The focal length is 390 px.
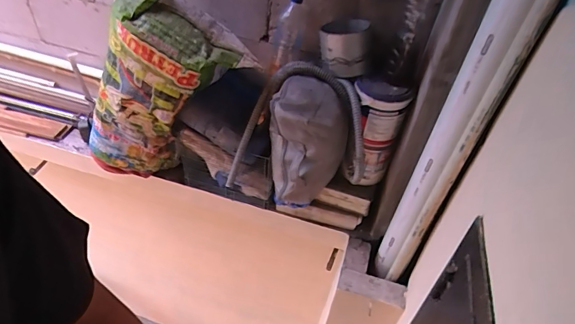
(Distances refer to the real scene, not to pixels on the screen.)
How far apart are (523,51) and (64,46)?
4.807ft

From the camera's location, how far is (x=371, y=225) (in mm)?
1243

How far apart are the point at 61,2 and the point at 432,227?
1376 mm

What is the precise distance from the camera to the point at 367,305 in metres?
1.13

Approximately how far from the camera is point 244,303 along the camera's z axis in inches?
78.82

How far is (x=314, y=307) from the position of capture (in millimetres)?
1808

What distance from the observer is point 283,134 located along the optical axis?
1.00m

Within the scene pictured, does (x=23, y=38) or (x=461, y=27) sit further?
(x=23, y=38)

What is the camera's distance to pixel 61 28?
1.38 metres

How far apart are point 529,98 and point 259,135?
0.69 metres

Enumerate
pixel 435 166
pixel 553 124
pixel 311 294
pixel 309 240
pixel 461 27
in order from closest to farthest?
pixel 553 124 → pixel 461 27 → pixel 435 166 → pixel 309 240 → pixel 311 294

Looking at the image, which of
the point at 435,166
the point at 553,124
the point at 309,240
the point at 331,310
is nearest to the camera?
the point at 553,124

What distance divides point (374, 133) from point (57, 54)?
1.22 metres

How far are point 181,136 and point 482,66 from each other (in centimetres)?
85.9

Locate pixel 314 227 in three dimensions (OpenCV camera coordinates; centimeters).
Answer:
(9.4, 22.4, 132.4)

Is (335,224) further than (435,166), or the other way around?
(335,224)

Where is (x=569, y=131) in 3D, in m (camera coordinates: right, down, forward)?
(0.444, -0.048, 0.608)

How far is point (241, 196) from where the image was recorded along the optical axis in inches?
52.66

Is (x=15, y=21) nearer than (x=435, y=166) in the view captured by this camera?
No

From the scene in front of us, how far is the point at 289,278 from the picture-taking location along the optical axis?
1.76 meters

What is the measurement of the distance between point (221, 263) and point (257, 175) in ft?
2.54

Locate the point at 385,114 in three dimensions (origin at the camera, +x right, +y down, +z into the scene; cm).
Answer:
(25.5, -12.5, 100.6)

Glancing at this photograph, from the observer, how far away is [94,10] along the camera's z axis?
1283 mm
